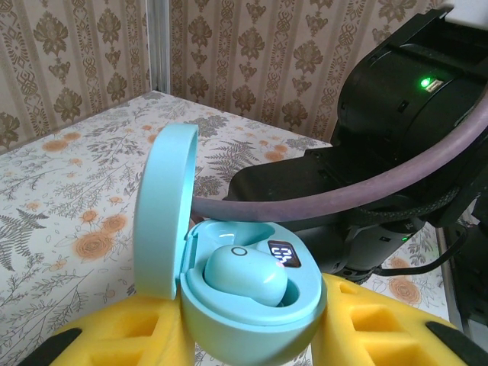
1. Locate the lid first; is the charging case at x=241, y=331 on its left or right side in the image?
right
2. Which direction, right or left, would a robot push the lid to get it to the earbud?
right
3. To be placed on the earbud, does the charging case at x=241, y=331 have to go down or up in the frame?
up
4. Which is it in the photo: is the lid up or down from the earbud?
up
